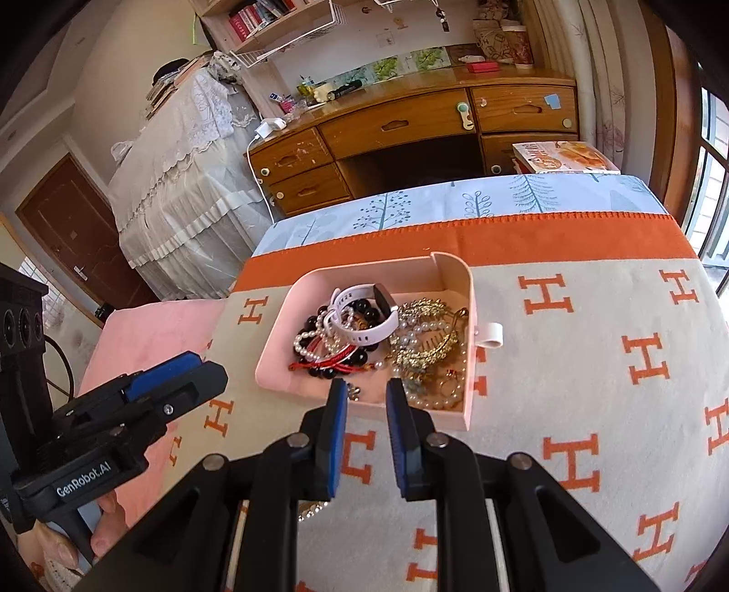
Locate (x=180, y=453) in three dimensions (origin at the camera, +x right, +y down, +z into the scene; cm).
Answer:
(-23.7, 17.8, 26.6)

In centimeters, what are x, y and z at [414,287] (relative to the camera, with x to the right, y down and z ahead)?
(4.7, -2.5, 26.1)

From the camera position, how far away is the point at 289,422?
0.786 feet

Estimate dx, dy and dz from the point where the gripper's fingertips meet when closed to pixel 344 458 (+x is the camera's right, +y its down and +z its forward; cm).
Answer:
(-1.8, 7.9, 7.3)

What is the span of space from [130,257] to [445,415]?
2408mm

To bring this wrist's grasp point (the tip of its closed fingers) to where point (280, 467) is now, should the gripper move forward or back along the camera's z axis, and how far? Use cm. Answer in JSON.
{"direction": "back", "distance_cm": 6.3}

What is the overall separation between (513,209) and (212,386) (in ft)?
1.133

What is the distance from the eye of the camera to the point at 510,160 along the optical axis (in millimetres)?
695

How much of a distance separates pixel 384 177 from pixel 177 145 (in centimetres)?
99.7

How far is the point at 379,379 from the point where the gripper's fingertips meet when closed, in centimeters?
10.3

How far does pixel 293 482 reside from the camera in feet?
0.206

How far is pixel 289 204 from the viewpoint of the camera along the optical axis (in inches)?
42.41

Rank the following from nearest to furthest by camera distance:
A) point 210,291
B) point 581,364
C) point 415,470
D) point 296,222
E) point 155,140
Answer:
point 415,470
point 581,364
point 296,222
point 155,140
point 210,291

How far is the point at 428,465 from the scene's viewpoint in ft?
0.236

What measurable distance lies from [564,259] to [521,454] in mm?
236

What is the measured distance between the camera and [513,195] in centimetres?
29.9

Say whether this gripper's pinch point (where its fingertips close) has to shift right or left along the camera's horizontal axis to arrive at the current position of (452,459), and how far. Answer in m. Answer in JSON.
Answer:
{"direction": "right", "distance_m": 0.024}

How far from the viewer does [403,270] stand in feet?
0.804

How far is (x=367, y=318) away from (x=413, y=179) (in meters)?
0.988

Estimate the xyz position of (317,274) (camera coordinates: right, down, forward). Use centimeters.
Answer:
(-4.8, -4.0, 27.7)

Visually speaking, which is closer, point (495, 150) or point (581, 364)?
point (581, 364)

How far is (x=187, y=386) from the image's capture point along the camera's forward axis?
0.115 meters

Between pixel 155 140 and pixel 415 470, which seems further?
pixel 155 140

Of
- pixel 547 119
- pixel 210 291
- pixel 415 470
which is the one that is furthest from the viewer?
pixel 210 291

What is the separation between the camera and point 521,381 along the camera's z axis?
0.183 meters

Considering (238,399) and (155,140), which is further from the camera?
(155,140)

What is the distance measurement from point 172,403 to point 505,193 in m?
0.395
